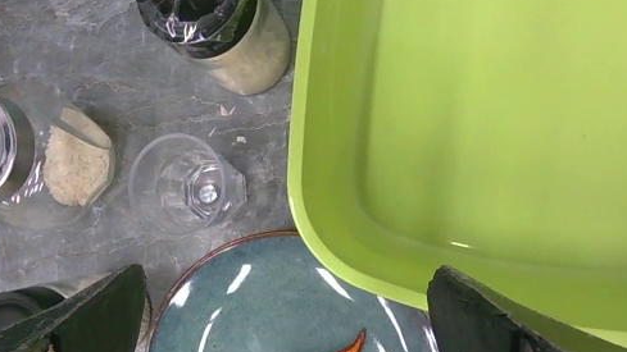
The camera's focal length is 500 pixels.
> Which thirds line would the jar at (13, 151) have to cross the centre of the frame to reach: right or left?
right
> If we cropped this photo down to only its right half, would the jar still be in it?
no
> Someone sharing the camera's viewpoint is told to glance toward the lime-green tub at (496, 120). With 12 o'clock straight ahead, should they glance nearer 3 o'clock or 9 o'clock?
3 o'clock
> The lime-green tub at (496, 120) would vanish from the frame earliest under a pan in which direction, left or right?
left
